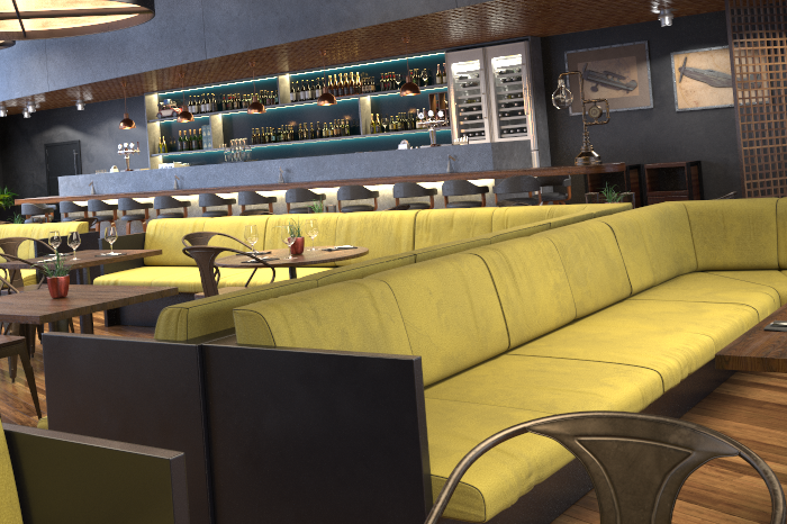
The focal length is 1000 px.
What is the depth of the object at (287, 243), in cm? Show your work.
Edges: (281, 225), (292, 258)
True size ≈ 21.4 cm
Apparent size = √((292 − 281)² + (258 − 225)²) = 35 px
Distance = focal length × true size ÷ apparent size = 1000 × 21.4 ÷ 35 = 611.4 cm
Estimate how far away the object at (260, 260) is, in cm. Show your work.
Edges: (240, 261), (278, 260)
True size ≈ 24.0 cm
Apparent size = √((278 − 240)² + (261 − 260)²) = 38 px
Distance = focal length × true size ÷ apparent size = 1000 × 24.0 ÷ 38 = 631.6 cm
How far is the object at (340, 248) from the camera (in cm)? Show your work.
Edges: (316, 247), (358, 247)
True size ≈ 27.9 cm
Apparent size = 358 − 316 = 42 px
Distance = focal length × true size ÷ apparent size = 1000 × 27.9 ÷ 42 = 664.3 cm
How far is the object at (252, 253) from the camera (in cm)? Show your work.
Edges: (235, 254), (274, 254)
True size ≈ 26.1 cm
Apparent size = 274 − 235 = 39 px
Distance = focal length × true size ÷ apparent size = 1000 × 26.1 ÷ 39 = 669.2 cm
